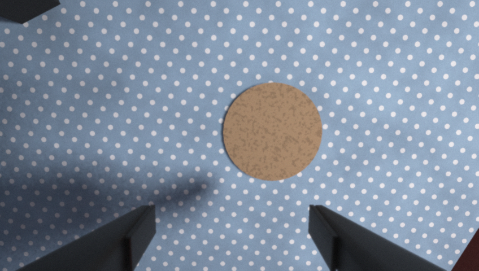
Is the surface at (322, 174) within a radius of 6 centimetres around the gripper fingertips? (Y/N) N
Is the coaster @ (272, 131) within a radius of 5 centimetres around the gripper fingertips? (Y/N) N
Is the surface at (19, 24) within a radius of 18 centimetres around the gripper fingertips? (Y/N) N
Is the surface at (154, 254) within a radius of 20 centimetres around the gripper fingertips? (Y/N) Y
